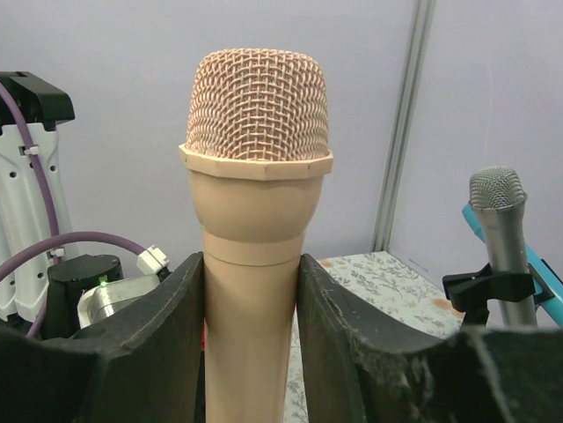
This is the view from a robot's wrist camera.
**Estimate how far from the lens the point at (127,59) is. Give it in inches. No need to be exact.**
26

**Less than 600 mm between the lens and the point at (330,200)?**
no

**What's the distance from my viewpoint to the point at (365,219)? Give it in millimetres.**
1004

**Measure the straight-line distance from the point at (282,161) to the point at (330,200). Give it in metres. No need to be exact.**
0.85

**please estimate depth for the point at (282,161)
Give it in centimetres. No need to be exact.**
10

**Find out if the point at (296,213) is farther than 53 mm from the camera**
yes

